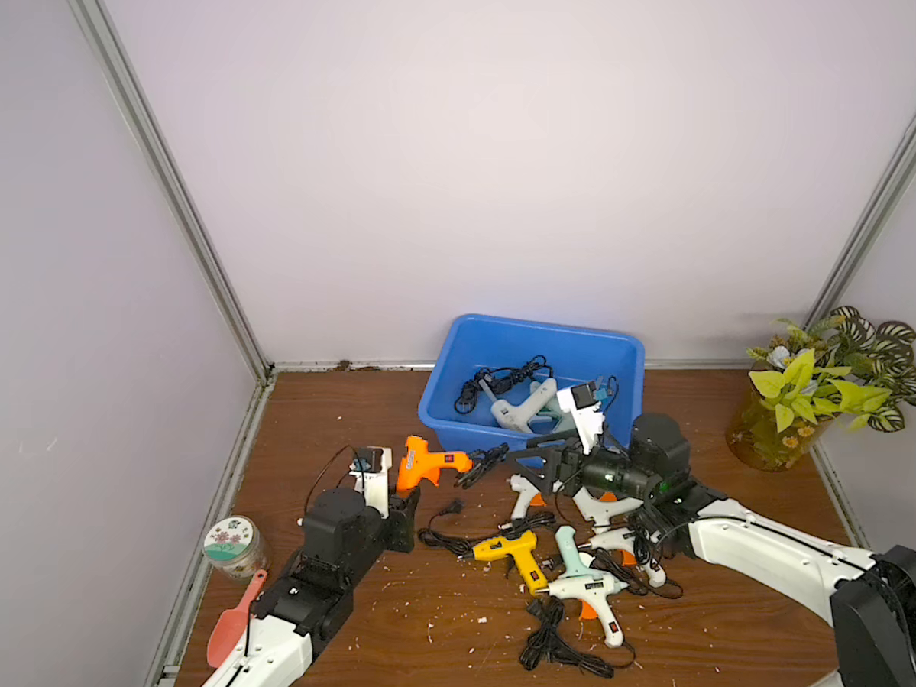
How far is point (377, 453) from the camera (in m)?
0.71
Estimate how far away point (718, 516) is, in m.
0.60
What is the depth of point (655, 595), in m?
0.89
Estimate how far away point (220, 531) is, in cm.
89.9
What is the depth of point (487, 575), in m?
0.93
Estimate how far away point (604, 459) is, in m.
0.72
